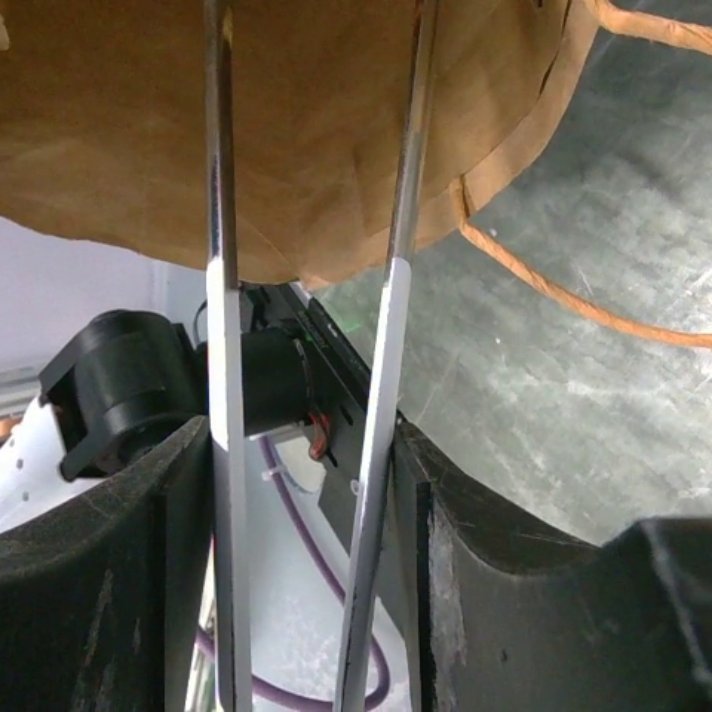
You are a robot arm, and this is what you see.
### Is the brown paper located at (28, 97) positioned to the left or right of the gripper in this frame?
left

### What is the forward (approach-axis) distance from the jaw tips to the brown paper located at (28, 97) in mm? Just the number.
109

